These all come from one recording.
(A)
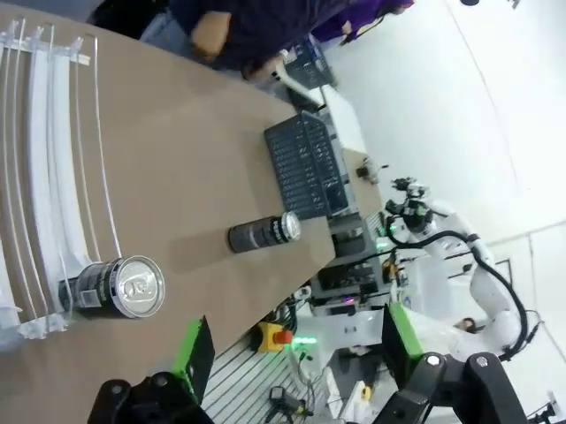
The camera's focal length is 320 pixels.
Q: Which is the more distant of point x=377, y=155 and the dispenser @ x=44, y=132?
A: point x=377, y=155
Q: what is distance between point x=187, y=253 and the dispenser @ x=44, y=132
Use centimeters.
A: 29.9
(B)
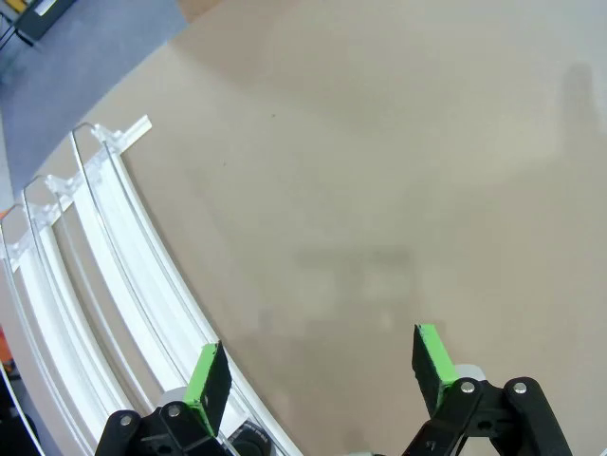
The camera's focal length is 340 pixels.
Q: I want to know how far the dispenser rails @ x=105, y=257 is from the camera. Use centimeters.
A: 27.1
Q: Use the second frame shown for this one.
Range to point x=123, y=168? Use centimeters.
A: 27.9
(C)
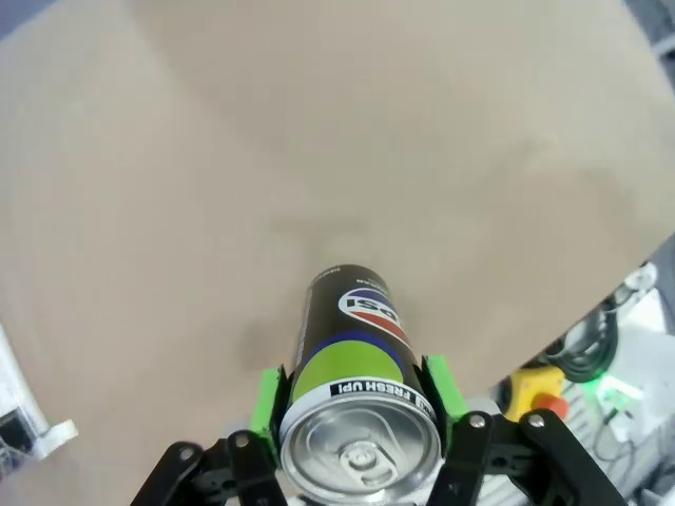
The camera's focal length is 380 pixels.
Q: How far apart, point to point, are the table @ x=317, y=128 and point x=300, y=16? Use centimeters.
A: 12.3
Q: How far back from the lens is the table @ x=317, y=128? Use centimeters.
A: 31.3
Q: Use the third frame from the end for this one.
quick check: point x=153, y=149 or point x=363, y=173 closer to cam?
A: point x=153, y=149
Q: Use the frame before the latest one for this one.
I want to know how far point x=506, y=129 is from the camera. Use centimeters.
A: 23.9
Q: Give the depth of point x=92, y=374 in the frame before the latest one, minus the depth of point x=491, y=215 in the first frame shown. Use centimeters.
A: -300.8
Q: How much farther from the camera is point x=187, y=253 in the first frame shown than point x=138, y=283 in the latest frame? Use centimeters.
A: 22.7
